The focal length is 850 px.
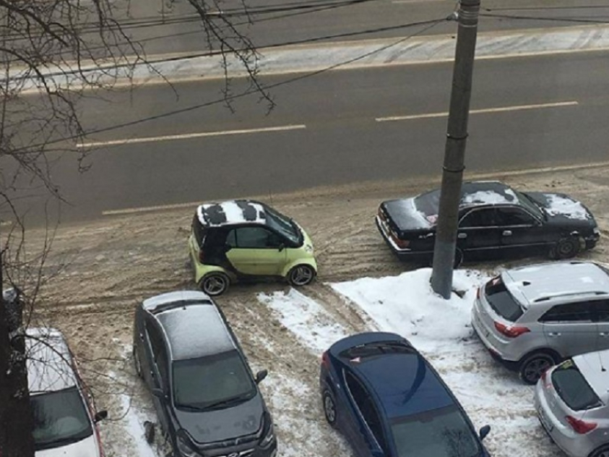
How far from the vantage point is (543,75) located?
23.6m

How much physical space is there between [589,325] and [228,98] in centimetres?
1160

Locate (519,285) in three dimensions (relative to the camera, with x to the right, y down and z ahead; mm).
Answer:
(3296, 868, 12960)

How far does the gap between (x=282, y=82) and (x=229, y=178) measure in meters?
5.30

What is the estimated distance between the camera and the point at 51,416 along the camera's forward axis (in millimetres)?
10619

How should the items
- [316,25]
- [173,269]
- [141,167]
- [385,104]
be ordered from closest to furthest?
1. [173,269]
2. [141,167]
3. [385,104]
4. [316,25]

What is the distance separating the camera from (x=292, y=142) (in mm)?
19594

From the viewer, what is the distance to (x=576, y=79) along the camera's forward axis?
2356cm

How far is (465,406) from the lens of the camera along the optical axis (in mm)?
12179

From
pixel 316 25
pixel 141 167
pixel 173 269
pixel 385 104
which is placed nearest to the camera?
pixel 173 269

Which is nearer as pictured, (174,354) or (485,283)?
(174,354)

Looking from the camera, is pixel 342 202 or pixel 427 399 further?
pixel 342 202

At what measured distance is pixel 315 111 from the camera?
68.8ft

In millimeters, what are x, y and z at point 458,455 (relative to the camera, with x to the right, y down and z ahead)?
(1831, 2703, 10070)

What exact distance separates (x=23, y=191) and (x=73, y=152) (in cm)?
170

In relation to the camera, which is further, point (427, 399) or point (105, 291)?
point (105, 291)

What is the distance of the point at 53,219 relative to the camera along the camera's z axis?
16.6 meters

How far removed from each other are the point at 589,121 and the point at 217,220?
11.3 meters

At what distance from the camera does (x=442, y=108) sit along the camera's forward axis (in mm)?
21420

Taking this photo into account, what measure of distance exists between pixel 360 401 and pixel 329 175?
27.5 ft

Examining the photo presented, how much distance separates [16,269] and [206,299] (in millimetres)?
2850

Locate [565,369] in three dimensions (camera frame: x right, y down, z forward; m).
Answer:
(3.54, 1.92, 11.48)

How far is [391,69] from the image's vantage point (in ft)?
77.0
